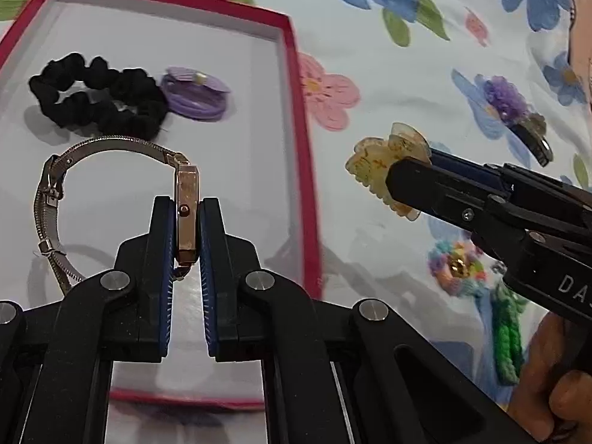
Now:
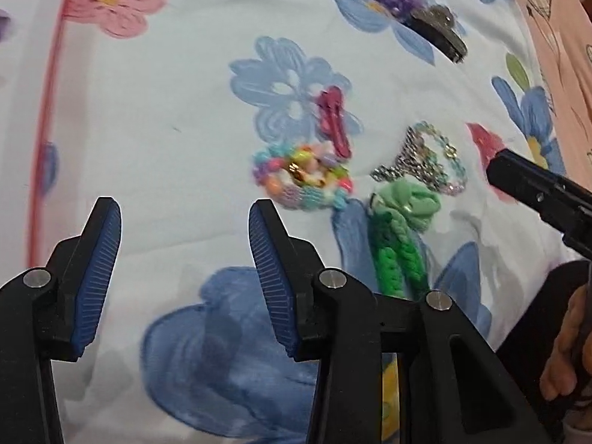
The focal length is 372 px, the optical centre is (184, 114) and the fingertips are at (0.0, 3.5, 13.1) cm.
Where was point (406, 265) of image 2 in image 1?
[512, 340]
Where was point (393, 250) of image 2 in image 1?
[508, 328]
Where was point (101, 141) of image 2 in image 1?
[333, 234]
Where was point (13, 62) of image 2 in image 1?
[242, 143]
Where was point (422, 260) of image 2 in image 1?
[520, 336]
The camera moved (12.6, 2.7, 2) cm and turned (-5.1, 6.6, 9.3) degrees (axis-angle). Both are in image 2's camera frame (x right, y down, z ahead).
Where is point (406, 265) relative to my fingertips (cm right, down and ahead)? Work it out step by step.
Same point in image 1: (512, 340)
Lens distortion: too large to triangulate
Depth by eye ≈ 18.7 cm
Right of the camera ≈ 13.9 cm
Down from the camera ≈ 9.4 cm
From the fingertips = (right, down, depth) - fingertips = (13.9, 9.4, 18.7) - (0.0, 3.5, 13.1) = (13.9, 5.9, 5.6) cm
Would the fingertips close on that exact spot? no
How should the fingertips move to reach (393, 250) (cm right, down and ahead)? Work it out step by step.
Same point in image 1: (508, 328)
Lens distortion: too large to triangulate
Depth by eye ≈ 19.0 cm
Right of the camera ≈ 12.8 cm
Down from the camera ≈ 8.3 cm
From the fingertips = (right, down, depth) - fingertips = (12.8, 8.3, 19.0) - (0.0, 3.5, 13.1) = (12.8, 4.8, 5.9) cm
Would the fingertips close on that exact spot? no
